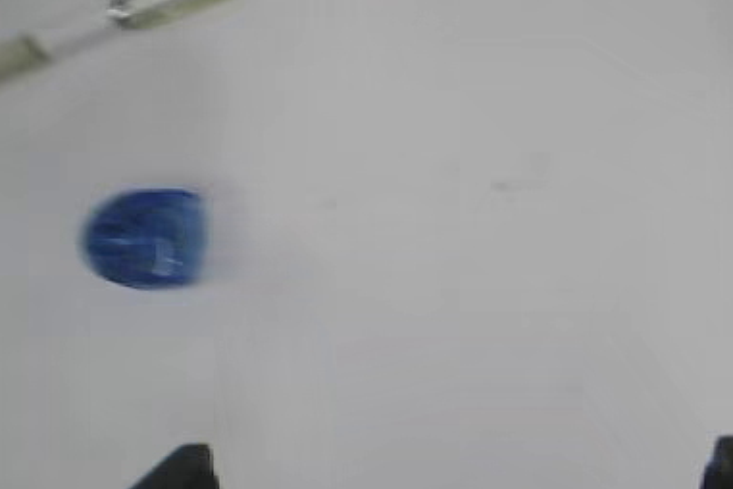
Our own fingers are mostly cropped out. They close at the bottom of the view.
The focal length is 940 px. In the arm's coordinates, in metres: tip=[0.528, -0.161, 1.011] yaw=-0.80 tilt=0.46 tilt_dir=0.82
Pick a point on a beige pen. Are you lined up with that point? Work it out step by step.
Beige pen: at (154, 6)
Where the gripper would land: (457, 360)
Gap right in the image ≈ -0.119 m
Gap up in the image ≈ 0.138 m
Image right, in the arm's axes = (cos(yaw), sin(yaw)) = (cos(-0.80), sin(-0.80)) = (0.697, -0.717)
Image up, in the arm's axes = (-sin(yaw), cos(yaw)) = (0.717, 0.697)
Move = gap right * image right + gap up * image up = -0.119 * (0.697, -0.717) + 0.138 * (0.717, 0.697) = (0.016, 0.182) m
New position = tip + move = (0.528, -0.161) + (0.016, 0.182) = (0.544, 0.021) m
Length of the move = sqrt(0.016^2 + 0.182^2) = 0.183 m
Lined up (within 0.02 m)? 0.183 >= 0.02, so no
